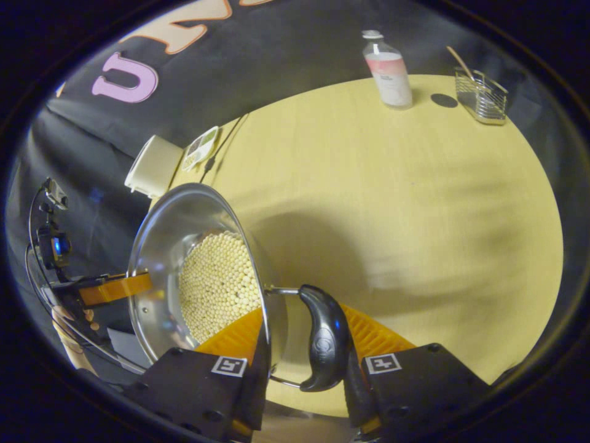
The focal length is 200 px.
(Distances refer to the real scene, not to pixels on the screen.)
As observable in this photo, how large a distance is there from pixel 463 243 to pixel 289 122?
0.421 meters

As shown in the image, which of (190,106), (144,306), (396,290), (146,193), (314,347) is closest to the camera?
(314,347)

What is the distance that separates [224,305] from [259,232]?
0.521 feet

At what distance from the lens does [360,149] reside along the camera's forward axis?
0.938 feet

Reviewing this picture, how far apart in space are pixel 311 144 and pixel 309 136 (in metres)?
0.030

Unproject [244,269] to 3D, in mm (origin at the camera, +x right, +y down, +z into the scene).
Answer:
(-55, 58, 202)

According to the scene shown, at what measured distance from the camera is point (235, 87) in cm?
40.1

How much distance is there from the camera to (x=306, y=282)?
0.851 feet

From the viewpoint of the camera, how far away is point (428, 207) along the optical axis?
0.681 feet

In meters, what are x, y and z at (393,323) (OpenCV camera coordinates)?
(0.115, 0.136, 0.182)

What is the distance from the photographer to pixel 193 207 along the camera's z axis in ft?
0.709

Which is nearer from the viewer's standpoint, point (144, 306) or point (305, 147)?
point (144, 306)

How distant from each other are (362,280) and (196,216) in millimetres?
223

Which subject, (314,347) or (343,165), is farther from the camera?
(343,165)

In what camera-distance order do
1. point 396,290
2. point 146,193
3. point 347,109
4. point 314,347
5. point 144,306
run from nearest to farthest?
point 314,347
point 396,290
point 144,306
point 347,109
point 146,193

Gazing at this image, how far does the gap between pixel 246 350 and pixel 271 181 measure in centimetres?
32.2

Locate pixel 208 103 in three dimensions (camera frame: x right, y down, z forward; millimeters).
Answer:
(-262, -402, 454)

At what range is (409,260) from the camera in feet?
0.660

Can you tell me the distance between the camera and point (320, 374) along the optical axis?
3.06 inches

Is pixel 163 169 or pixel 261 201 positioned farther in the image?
pixel 163 169

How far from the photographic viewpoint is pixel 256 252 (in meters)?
0.133

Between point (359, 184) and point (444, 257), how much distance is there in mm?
162

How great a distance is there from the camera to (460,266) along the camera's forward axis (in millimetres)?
164
